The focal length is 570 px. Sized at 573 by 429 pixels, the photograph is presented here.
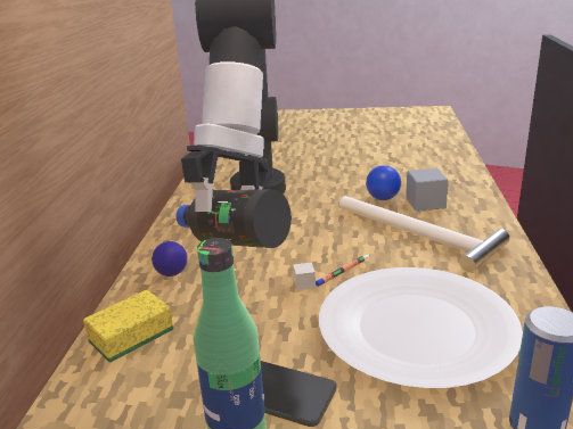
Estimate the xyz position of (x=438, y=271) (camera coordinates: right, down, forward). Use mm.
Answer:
(220, 83, 834)

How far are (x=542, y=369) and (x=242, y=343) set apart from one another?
0.277m

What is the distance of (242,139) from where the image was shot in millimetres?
716

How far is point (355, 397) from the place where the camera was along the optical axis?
2.095 ft

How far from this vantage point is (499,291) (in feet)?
2.652

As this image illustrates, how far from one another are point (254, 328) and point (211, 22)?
1.253 ft

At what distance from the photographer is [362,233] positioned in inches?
38.75

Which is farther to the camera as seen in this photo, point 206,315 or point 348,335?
point 348,335

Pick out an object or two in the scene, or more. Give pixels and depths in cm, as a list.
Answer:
- block [426,189]: 103.4 cm
- can [547,374]: 52.7 cm
- bottle [228,361]: 50.8 cm
- ball [169,258]: 85.9 cm

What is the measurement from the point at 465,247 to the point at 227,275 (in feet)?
1.720

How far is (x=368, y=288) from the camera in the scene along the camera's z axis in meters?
0.813

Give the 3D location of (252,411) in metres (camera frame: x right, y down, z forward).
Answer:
(-0.032, 0.188, 0.544)

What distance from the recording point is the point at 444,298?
791mm

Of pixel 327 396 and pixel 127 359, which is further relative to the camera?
pixel 127 359

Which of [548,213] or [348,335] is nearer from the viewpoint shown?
[348,335]

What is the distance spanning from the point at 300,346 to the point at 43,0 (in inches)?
27.52

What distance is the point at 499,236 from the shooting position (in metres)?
0.901

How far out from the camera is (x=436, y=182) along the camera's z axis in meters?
1.030
